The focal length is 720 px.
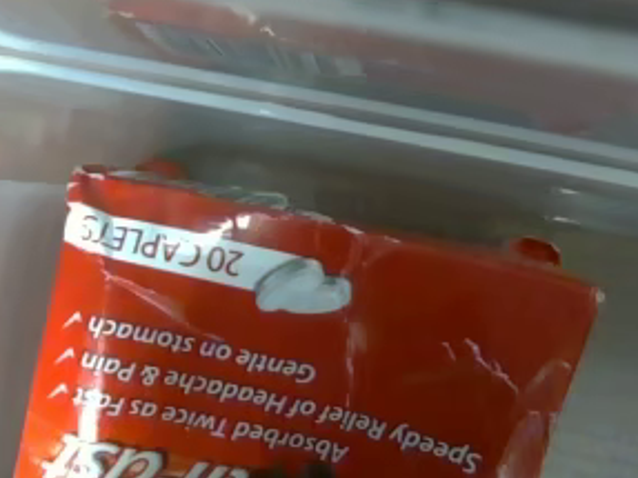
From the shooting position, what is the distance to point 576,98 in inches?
4.78

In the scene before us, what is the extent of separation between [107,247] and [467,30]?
7.1 cm

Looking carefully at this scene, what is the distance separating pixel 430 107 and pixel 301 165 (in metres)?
0.024

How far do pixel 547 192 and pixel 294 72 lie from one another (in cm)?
4.8

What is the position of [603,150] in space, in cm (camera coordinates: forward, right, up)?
(12.1, 4.7, 1.5)

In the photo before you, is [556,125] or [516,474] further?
[556,125]

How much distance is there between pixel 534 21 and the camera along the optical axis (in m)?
0.122

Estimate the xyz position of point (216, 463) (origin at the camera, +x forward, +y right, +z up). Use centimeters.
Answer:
(8.7, -1.3, -2.8)

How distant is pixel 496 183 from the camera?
123 millimetres

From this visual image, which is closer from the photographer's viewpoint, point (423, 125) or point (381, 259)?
point (381, 259)

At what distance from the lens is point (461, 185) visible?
12.4cm

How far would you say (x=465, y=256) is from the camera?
0.091 m

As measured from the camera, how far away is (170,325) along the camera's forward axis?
0.087 meters

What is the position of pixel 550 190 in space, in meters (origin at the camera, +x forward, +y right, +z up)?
(0.123, 0.039, 0.008)

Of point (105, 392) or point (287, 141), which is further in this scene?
point (287, 141)

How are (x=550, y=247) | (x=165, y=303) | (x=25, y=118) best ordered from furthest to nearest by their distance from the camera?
(x=25, y=118), (x=550, y=247), (x=165, y=303)

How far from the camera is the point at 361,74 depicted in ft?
0.410

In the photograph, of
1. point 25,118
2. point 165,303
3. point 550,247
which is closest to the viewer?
point 165,303

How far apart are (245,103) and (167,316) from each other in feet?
0.172

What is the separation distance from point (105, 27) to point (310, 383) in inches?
3.12

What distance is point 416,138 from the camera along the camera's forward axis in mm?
124

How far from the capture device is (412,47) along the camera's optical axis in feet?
0.406

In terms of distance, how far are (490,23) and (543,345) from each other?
59mm
